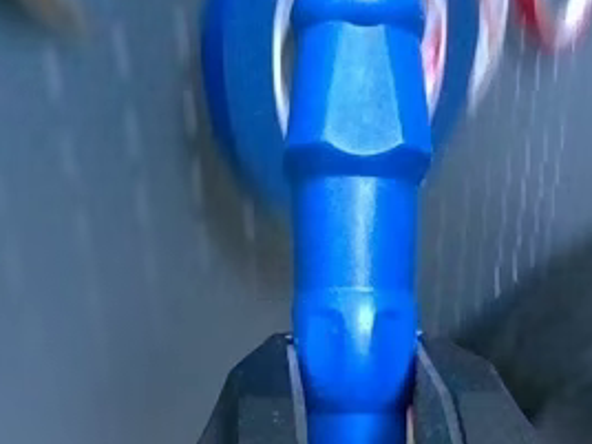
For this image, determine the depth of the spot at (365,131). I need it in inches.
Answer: ~5.0 in.
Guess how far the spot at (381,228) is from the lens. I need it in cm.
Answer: ~12.7 cm.
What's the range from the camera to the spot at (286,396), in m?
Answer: ~0.106 m.
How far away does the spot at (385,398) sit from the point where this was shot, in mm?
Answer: ~122 mm.
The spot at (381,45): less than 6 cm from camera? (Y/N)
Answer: N.
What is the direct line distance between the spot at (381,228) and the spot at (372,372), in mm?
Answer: ~21 mm.
